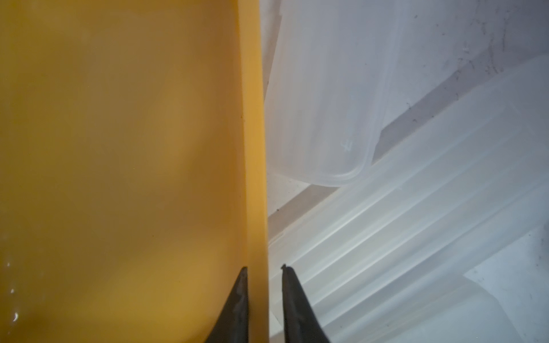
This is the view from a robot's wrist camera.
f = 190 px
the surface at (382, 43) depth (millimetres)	130
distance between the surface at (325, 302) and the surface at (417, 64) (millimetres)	167
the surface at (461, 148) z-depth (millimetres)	126
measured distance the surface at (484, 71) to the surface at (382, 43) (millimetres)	65
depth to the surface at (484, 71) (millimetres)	123
